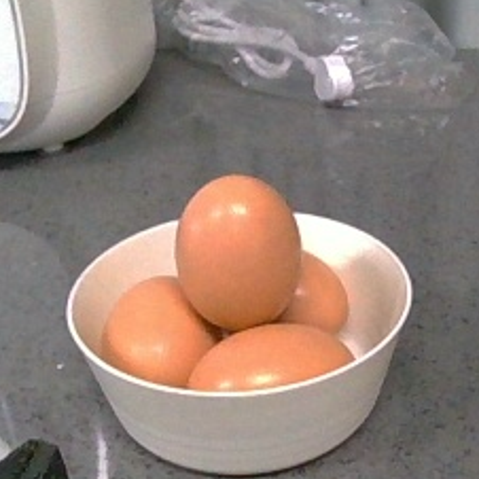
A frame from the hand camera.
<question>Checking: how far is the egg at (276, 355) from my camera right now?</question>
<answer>0.266 m.</answer>
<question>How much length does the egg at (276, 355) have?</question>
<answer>0.048 m.</answer>
